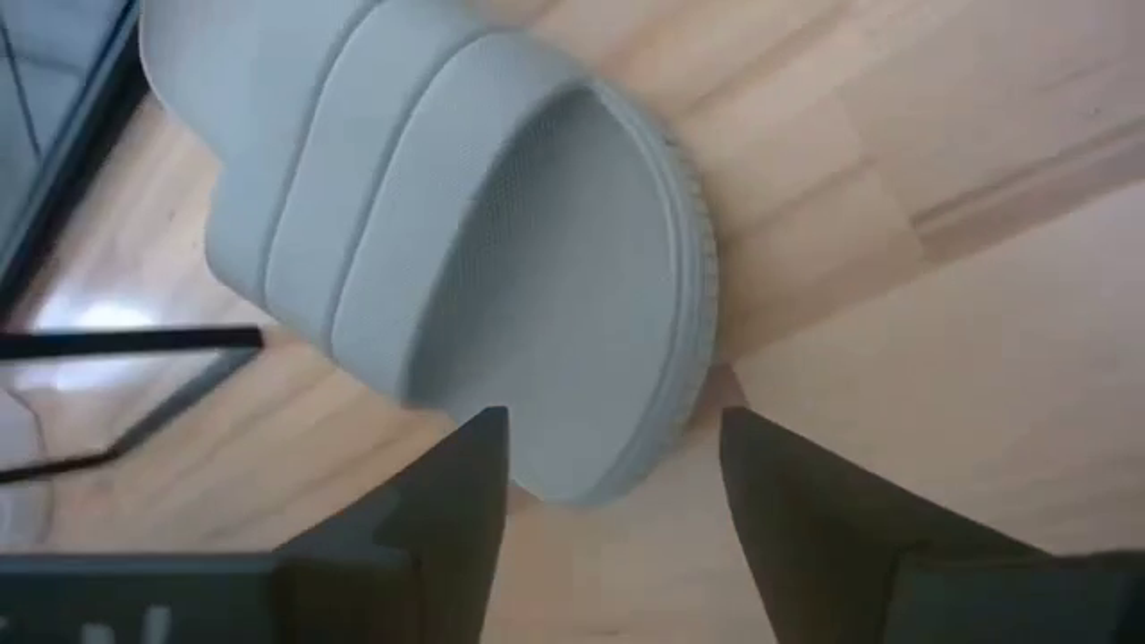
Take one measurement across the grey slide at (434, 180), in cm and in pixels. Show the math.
Physical size ≈ 9.2 cm
Edges: (322, 350), (529, 39)
Size in the image = sqrt((529 - 322)^2 + (350 - 39)^2) = 374 px
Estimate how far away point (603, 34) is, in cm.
16.0
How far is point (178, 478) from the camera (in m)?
0.314
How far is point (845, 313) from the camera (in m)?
0.132
